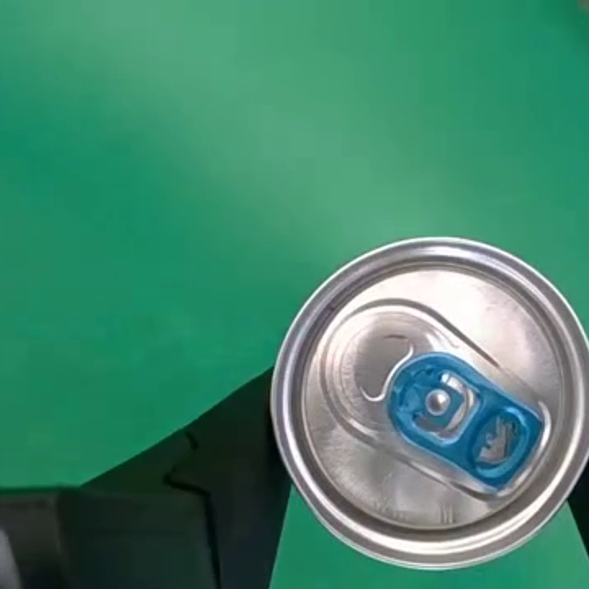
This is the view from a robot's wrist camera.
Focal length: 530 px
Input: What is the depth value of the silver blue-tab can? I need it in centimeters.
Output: around 9.0cm
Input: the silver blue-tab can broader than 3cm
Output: yes
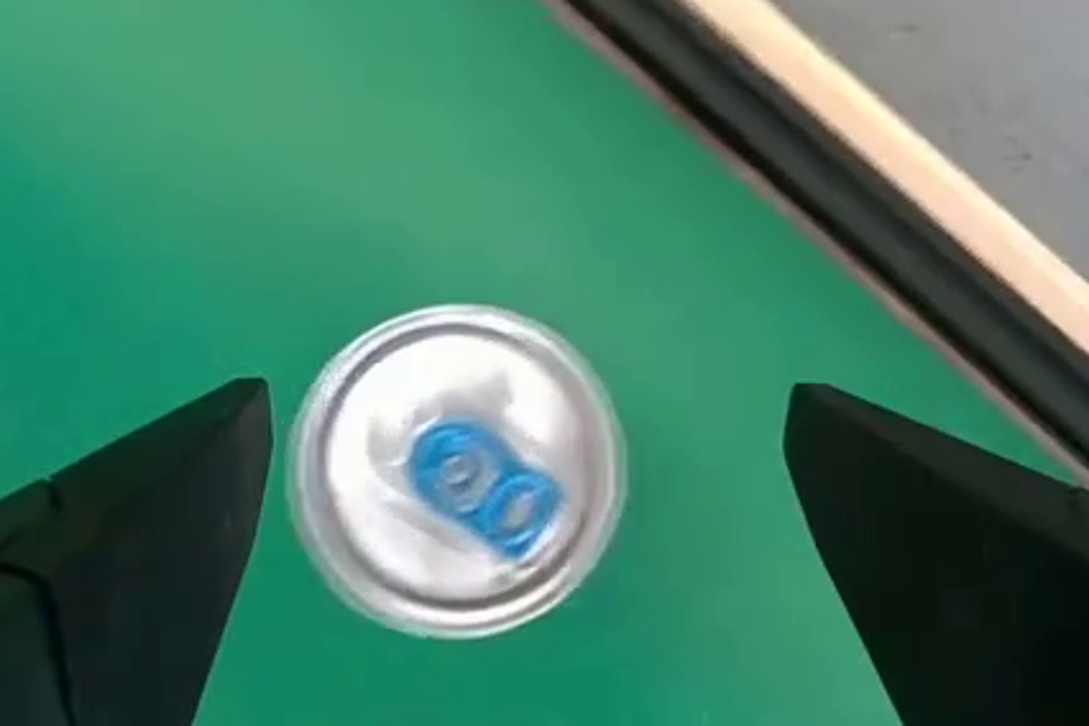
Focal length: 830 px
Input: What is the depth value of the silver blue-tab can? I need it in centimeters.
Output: around 13.1cm
